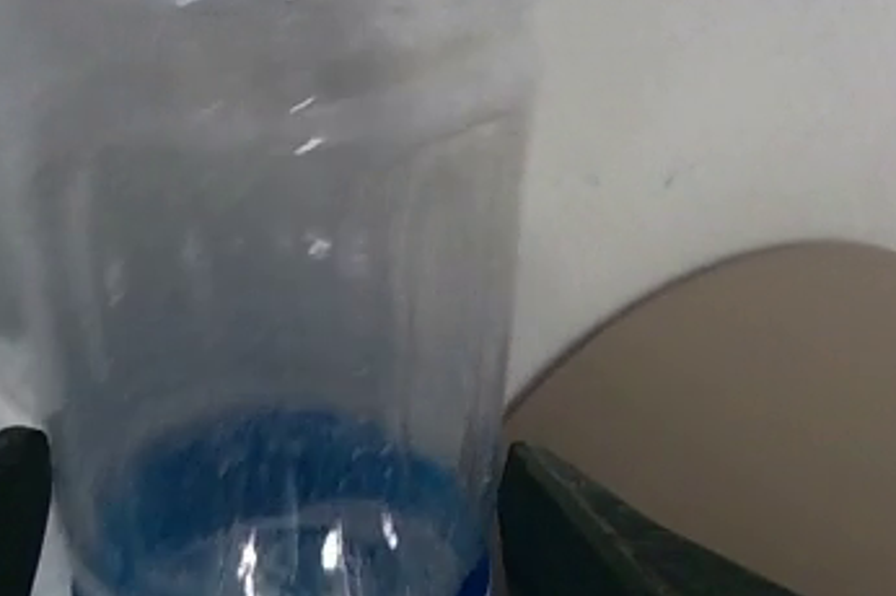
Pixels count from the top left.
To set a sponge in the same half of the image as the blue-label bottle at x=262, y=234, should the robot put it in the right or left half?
left
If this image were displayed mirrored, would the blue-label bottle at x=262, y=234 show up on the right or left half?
right
